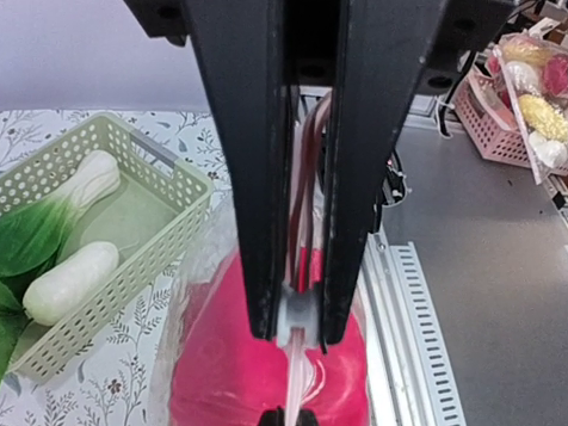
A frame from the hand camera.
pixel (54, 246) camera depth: 39.5 cm.
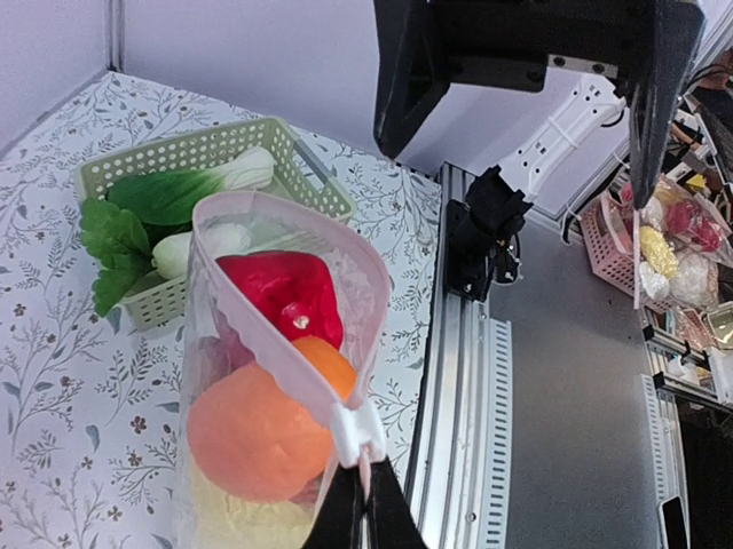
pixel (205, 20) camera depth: 57.5 cm.
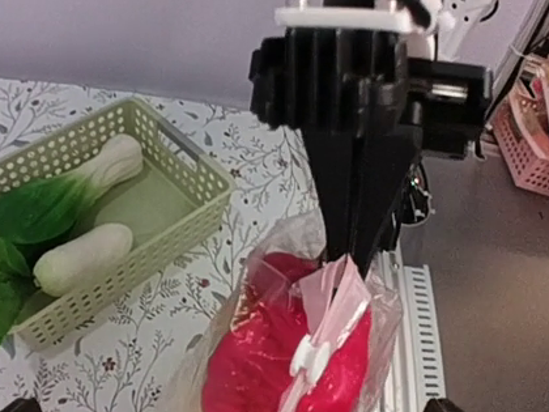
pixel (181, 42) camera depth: 68.7 cm.
